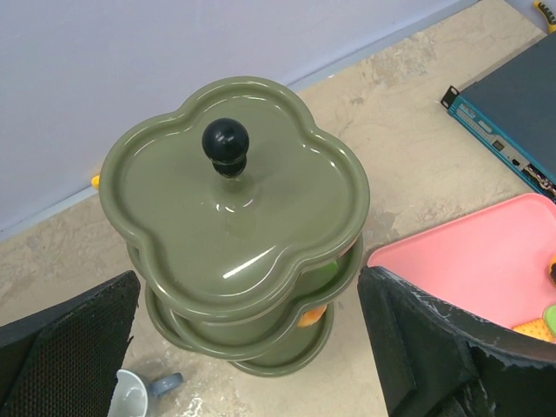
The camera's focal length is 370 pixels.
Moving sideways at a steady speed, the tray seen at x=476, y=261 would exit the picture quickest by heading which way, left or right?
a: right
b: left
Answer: a: right
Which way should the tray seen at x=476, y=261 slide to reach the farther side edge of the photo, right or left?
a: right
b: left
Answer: b: left
